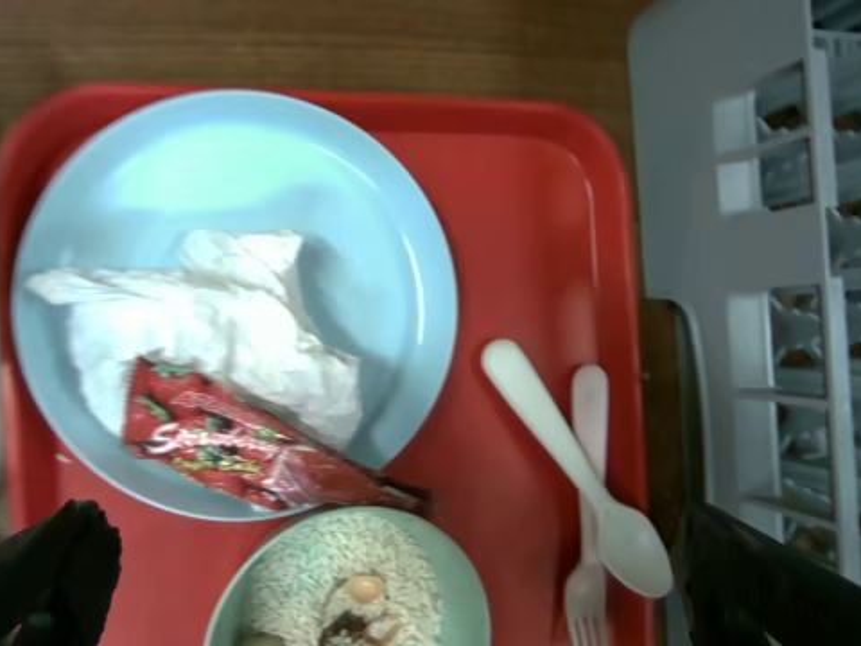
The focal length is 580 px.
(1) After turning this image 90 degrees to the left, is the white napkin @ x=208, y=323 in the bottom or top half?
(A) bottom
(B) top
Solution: A
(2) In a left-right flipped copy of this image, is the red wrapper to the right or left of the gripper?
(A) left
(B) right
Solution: B
